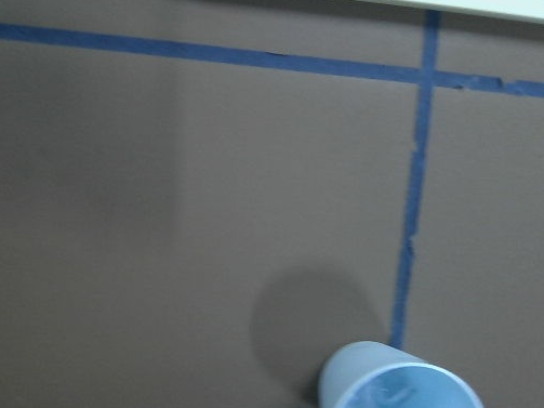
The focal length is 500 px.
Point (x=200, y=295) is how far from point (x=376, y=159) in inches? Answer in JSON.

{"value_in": 5.5}

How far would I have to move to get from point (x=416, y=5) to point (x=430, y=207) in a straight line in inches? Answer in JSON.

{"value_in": 4.9}

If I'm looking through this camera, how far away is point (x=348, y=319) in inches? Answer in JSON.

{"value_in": 12.5}

